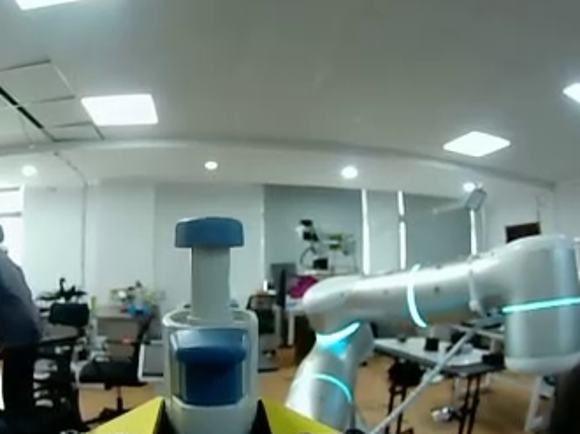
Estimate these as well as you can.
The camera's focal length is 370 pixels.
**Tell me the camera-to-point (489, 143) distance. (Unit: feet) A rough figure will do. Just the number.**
13

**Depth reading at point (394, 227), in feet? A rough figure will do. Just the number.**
20

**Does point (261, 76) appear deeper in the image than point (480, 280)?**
yes

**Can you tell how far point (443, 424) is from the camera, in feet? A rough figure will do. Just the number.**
9

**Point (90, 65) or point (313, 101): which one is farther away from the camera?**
point (313, 101)

